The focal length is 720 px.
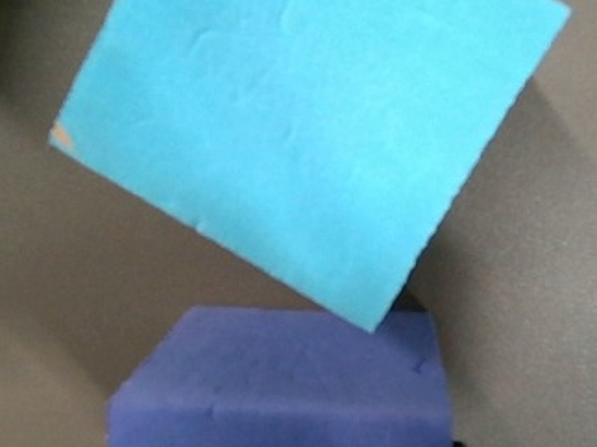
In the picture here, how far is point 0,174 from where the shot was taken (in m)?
0.18

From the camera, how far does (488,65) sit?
0.342ft

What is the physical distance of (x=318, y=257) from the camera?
11.4 cm

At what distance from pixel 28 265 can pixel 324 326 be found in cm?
7.8

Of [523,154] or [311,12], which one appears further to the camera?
[523,154]

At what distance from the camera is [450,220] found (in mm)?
169

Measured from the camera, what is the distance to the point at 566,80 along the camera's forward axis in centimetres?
15.9

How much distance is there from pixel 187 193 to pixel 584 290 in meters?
0.10

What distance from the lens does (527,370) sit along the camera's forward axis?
0.17 m

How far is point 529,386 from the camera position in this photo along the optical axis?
0.567 feet

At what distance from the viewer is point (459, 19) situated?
0.341 feet

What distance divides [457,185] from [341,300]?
0.085ft

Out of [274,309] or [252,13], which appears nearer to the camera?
[252,13]

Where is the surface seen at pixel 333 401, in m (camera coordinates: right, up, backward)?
(0.006, -0.031, -0.125)

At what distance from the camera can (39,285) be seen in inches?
7.33

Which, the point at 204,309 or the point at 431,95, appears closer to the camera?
the point at 431,95

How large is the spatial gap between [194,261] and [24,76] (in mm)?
61

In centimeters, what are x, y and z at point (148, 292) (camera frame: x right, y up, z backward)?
(-3.7, -1.7, -18.3)

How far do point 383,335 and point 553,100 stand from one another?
0.07m

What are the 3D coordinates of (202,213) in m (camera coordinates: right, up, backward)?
(-0.015, 0.002, -0.115)

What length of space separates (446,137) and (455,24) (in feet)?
0.05
